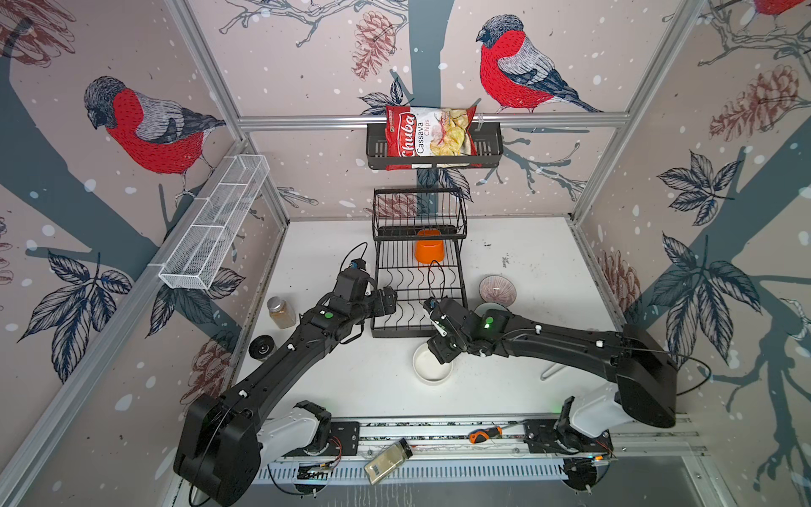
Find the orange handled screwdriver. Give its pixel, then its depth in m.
(481, 435), 0.735 m
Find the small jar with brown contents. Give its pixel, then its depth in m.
(279, 311), 0.872 m
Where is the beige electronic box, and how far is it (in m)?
(379, 467), 0.676 m
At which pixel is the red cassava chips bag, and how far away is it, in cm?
(417, 138), 88.8 cm
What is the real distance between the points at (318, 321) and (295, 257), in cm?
59.7
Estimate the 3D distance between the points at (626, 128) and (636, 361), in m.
0.77
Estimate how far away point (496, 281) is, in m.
0.99
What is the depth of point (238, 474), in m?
0.40
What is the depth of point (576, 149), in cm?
105.0
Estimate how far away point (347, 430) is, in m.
0.75
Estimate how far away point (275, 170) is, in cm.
107.1
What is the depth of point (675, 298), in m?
0.80
